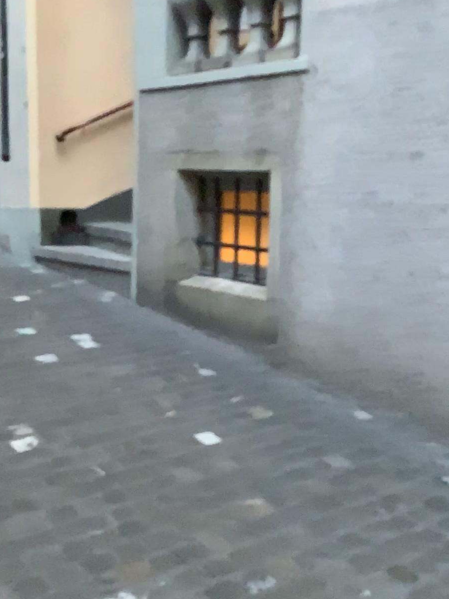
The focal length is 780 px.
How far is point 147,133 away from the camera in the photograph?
16.4 feet

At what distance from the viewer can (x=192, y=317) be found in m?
4.79

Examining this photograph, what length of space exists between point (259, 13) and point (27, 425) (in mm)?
2495

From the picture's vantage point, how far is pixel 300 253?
4039 millimetres

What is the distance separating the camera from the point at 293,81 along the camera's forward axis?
4.00m

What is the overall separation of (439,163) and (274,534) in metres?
1.75

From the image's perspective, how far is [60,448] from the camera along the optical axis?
3.10 m

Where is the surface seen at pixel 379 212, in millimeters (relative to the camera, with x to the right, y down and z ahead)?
(725, -408, 3634)

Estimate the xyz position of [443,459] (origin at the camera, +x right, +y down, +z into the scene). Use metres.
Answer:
(0.93, 0.68, 3.27)

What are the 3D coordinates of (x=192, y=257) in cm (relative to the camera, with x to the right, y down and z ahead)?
(-20, -27, 493)

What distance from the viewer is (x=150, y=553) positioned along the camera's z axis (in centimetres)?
244

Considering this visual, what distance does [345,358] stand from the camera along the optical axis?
151 inches

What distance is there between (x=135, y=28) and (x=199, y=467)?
311cm

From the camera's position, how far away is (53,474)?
2888 mm

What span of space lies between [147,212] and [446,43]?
2298 mm

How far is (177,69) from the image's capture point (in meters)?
4.79

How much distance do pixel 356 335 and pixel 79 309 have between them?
6.47 ft
